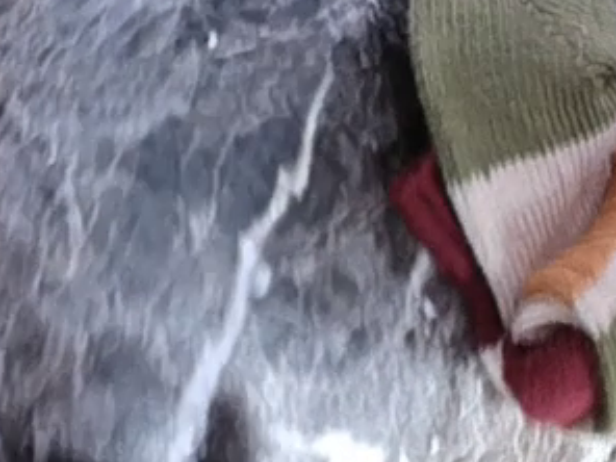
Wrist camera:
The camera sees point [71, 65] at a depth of 0.101 m.
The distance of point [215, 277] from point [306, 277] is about 0.017 m.
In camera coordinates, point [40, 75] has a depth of 0.098 m.
